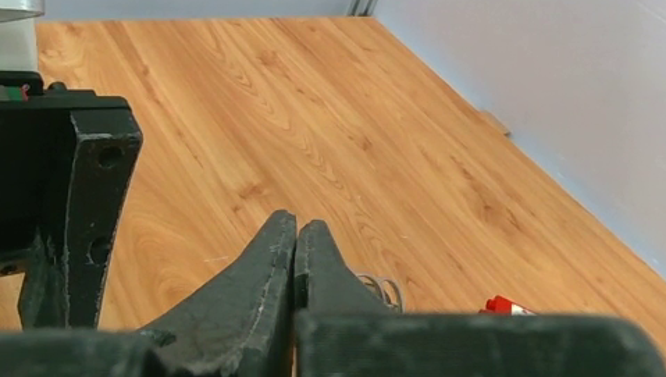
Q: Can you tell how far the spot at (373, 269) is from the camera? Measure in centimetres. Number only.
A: 56.5
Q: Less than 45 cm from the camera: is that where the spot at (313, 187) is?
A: no
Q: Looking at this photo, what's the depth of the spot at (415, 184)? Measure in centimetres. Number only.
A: 68.5
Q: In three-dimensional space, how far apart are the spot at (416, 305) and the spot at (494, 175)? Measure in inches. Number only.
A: 10.7
